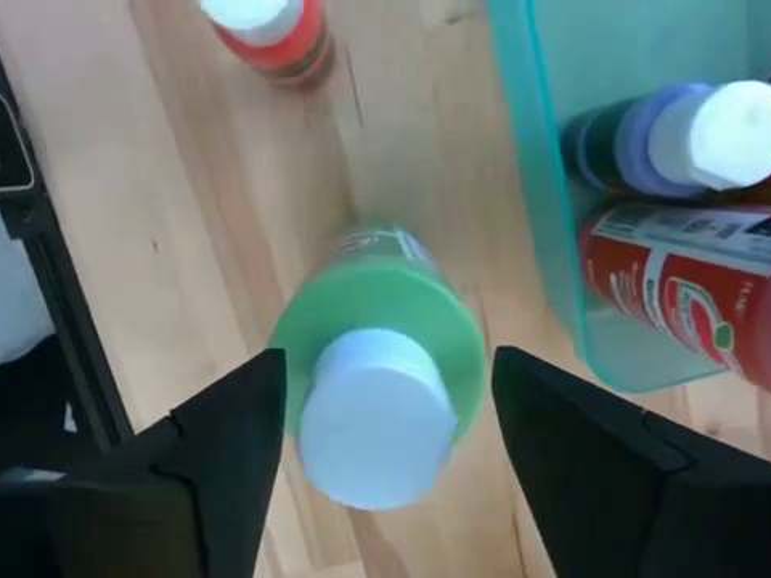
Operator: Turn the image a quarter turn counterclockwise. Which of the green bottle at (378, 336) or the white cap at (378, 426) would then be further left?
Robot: the green bottle
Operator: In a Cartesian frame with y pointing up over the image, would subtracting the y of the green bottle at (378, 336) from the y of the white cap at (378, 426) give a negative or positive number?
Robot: negative
